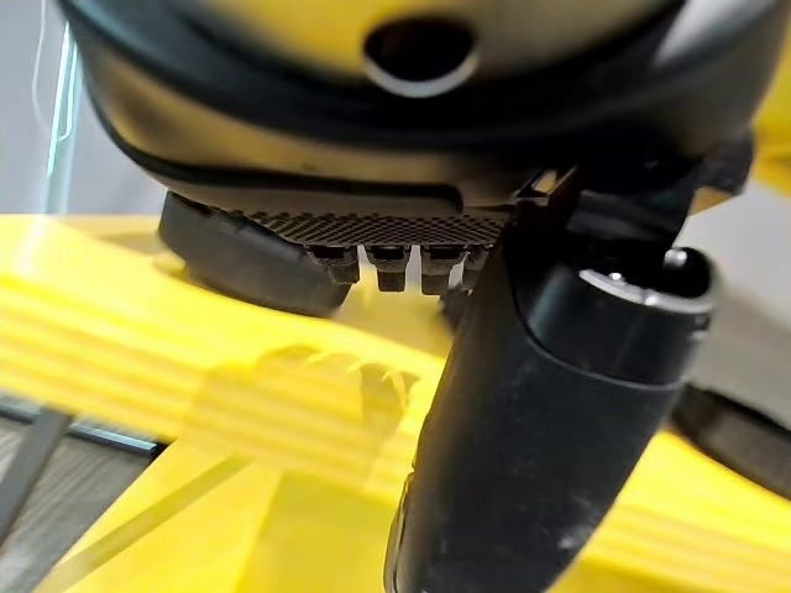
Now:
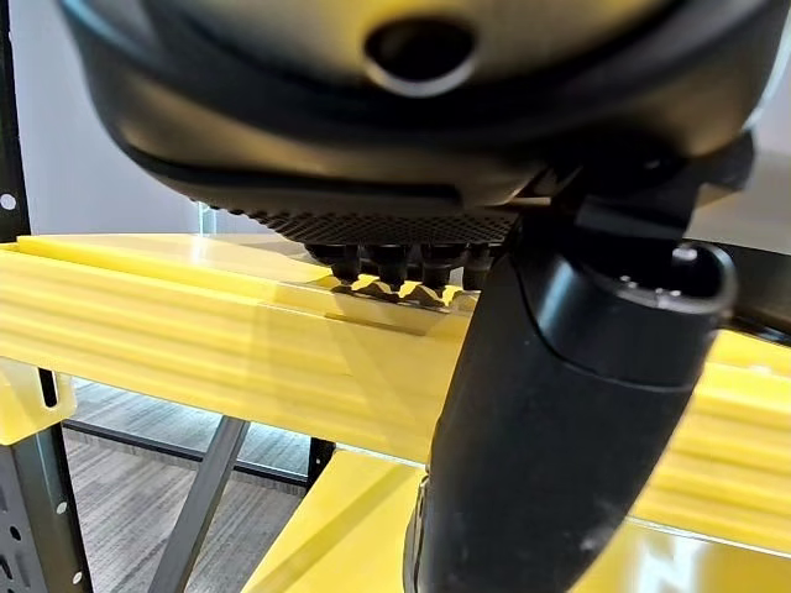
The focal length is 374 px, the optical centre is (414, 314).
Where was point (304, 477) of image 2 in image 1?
[151, 447]
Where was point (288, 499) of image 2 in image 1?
[130, 469]
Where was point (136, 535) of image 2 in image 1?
out of view
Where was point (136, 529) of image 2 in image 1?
out of view
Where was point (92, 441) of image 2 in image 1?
out of view
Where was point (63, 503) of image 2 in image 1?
out of view
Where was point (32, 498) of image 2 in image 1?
out of view
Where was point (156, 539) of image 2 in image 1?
out of view
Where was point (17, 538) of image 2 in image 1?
out of view
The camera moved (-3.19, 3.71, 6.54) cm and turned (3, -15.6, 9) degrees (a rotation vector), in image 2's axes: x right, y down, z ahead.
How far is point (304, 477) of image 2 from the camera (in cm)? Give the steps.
Same point in image 1: (151, 447)
Lens distortion: small
With the camera's turn undone = (151, 447) rotated by (-3, 15.6, -9) degrees = (299, 479)
Parallax in x = 299 − 304 = -5 px, too small to triangulate
Estimated depth ≈ 103.5 cm
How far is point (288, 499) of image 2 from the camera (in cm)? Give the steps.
Same point in image 1: (130, 469)
Lens distortion: small
With the camera's turn undone = (130, 469) rotated by (-3, 15.6, -9) degrees = (285, 500)
Parallax in x = 285 − 288 = -3 px, too small to triangulate
Estimated depth ≈ 100.3 cm
